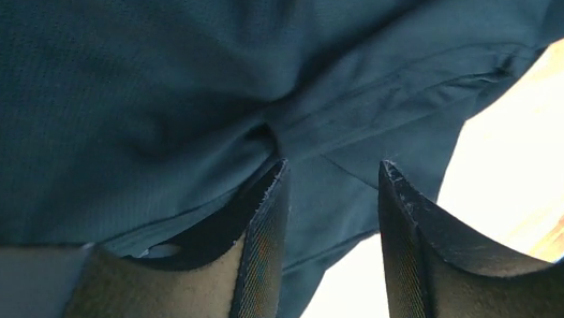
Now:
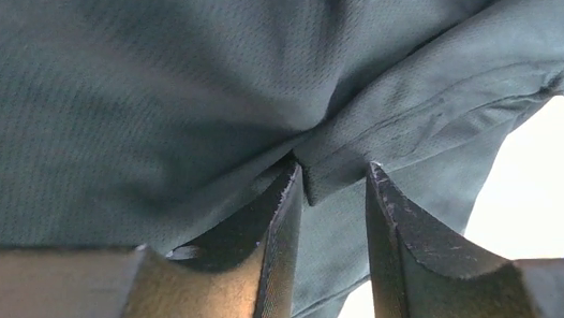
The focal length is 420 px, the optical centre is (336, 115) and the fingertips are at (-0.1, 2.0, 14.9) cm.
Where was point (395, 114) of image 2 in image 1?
[356, 87]
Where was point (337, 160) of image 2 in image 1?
[304, 127]
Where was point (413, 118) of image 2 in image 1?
[373, 92]
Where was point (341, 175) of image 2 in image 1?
[308, 140]
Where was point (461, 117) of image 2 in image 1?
[420, 93]
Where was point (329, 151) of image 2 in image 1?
[296, 118]
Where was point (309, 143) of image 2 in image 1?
[279, 110]
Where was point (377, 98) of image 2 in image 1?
[341, 73]
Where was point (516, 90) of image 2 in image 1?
[471, 70]
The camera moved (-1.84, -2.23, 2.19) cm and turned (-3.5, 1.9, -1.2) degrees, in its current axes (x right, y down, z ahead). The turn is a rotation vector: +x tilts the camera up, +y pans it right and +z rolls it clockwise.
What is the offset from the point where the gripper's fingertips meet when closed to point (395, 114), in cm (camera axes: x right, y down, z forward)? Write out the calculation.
Match in image 1: (356, 87)
Lens distortion: small
Corrected for the turn = (356, 87) rotated by (3.5, -1.9, 1.2) degrees = (343, 61)
Parallax in y = 61 - 114 = -53 px
Pixels from centre = 61 - 115 = -54 px
Depth = (focal length · move down - pixels from centre · move ahead) / parallax = (420 · (-2.23) - (-54) · 2.19) / (-53) = (-936.6 - (-118.26)) / (-53) = -818.34 / (-53) = 15.4 cm
Right of the camera = (x - centre x) · depth / focal length = (395 - 336) · 15.4 / 420 = 2.2 cm
Down from the camera = (y - centre y) · depth / focal length = (114 - 115) · 15.4 / 420 = 0.0 cm
Offset = (right, down, depth) - fingertips = (2.2, 0.0, 15.4) - (-0.1, 2.0, 14.9) = (2.3, -2.0, 0.5) cm
If I closed now, would that point be between the fingertips? no
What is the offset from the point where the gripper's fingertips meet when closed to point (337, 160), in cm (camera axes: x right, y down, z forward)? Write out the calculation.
Match in image 1: (304, 127)
Lens distortion: small
Corrected for the turn = (304, 127) rotated by (3.5, -1.9, 1.2) degrees = (290, 101)
Parallax in y = 101 - 160 = -59 px
Pixels from centre = 101 - 115 = -14 px
Depth = (focal length · move down - pixels from centre · move ahead) / parallax = (420 · (-2.23) - (-14) · 2.19) / (-59) = (-936.6 - (-30.66)) / (-59) = -905.94 / (-59) = 15.4 cm
Right of the camera = (x - centre x) · depth / focal length = (337 - 336) · 15.4 / 420 = 0.0 cm
Down from the camera = (y - centre y) · depth / focal length = (160 - 115) · 15.4 / 420 = 1.6 cm
Offset = (right, down, depth) - fingertips = (0.0, 1.6, 15.4) - (-0.1, 2.0, 14.9) = (0.1, -0.4, 0.5) cm
If I closed now, would that point be between the fingertips? maybe
